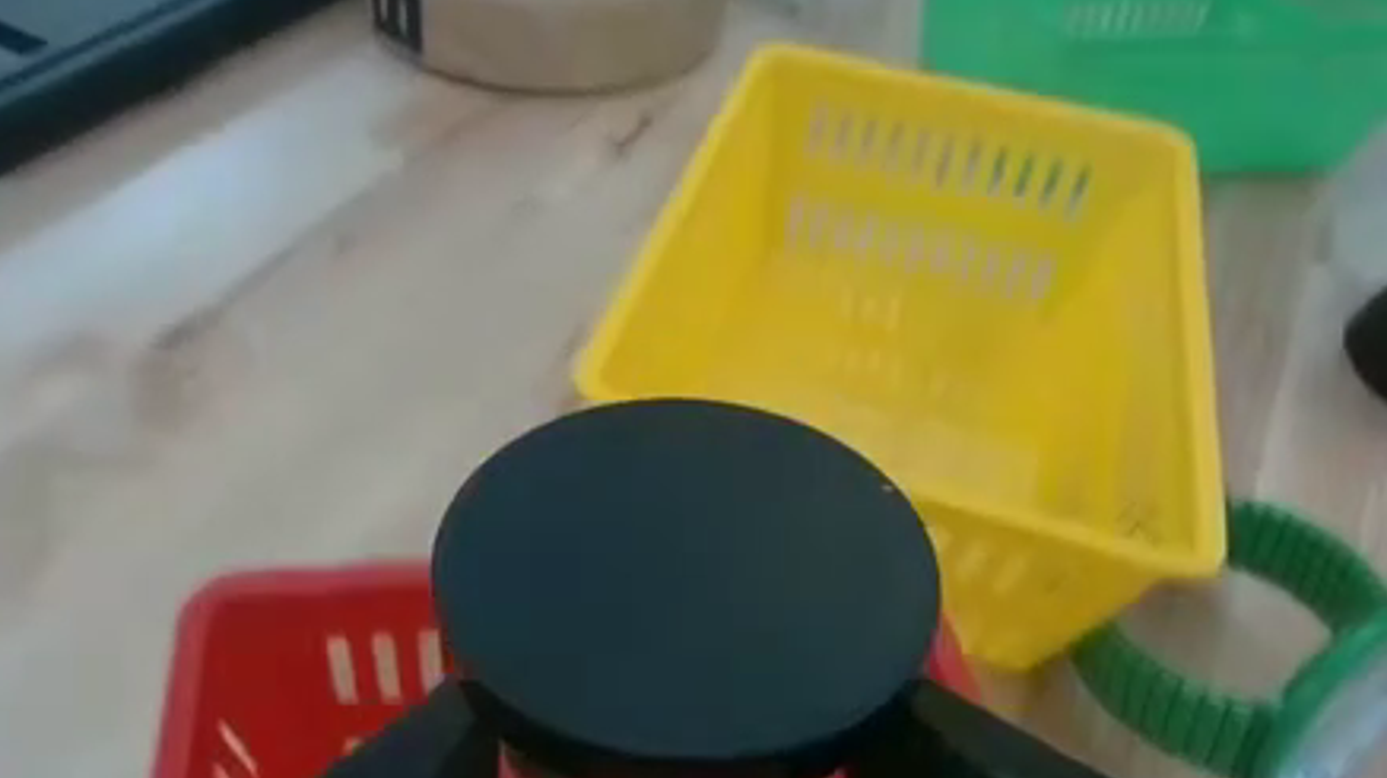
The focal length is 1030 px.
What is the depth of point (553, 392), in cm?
26.5
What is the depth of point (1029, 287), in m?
0.283
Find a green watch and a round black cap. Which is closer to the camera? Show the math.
Green watch: pixel (1290, 747), depth ≈ 17.8 cm
Round black cap: pixel (690, 579), depth ≈ 9.2 cm
Compare the depths: 9.2 < 17.8
Closer: round black cap
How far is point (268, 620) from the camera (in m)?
0.151
